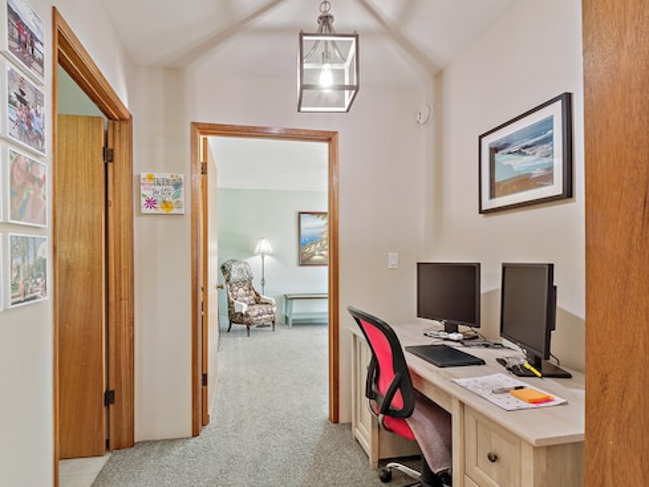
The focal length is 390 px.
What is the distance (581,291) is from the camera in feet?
5.18

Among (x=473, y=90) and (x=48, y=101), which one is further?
(x=473, y=90)

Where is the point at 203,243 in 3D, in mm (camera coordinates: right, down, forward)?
(-916, 9, 2890)

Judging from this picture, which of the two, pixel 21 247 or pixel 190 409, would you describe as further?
pixel 190 409

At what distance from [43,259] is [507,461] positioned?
1646mm

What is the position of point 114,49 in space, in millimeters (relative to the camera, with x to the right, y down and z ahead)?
(-1172, -1071, 2192)

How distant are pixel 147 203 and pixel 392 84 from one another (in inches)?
74.3

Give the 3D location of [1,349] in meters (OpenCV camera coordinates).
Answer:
(-0.93, 0.31, 1.06)

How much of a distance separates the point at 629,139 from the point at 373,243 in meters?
2.16

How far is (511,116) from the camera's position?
207cm

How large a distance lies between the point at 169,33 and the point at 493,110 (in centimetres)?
187

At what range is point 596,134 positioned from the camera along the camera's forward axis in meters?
0.74

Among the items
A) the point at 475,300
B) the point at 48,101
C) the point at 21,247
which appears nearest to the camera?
the point at 21,247

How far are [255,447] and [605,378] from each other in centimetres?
215

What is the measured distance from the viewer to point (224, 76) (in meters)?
2.67

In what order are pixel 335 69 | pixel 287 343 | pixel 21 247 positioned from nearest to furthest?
1. pixel 21 247
2. pixel 335 69
3. pixel 287 343

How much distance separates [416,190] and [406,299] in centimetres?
81

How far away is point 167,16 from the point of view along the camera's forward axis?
6.93 ft

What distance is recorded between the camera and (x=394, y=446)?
216cm

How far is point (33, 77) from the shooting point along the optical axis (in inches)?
50.7

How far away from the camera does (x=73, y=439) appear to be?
2.20 m

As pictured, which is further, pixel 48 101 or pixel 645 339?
pixel 48 101

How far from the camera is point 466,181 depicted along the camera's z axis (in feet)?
8.00
